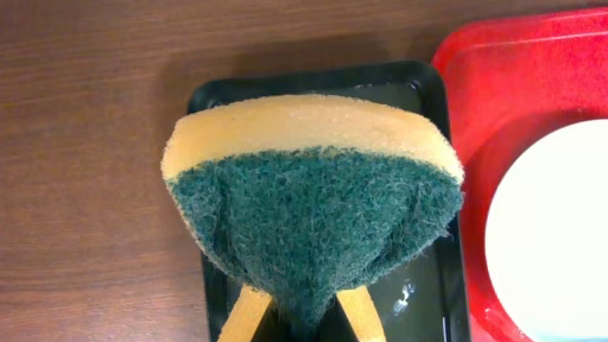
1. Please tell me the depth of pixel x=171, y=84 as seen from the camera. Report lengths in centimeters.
32.5 cm
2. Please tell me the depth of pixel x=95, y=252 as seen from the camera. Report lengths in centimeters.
32.4 cm
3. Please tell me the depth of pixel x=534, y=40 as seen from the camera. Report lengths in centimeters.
31.1 cm
